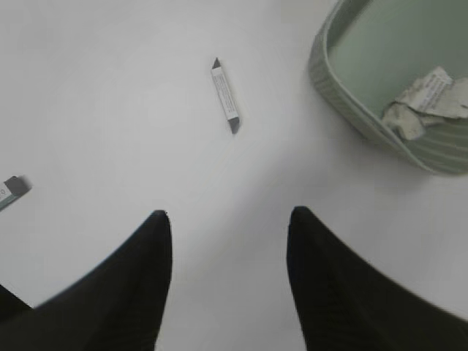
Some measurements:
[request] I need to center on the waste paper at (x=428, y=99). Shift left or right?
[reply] Right.
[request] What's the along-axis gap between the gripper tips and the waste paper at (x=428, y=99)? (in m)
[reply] ~0.187m.
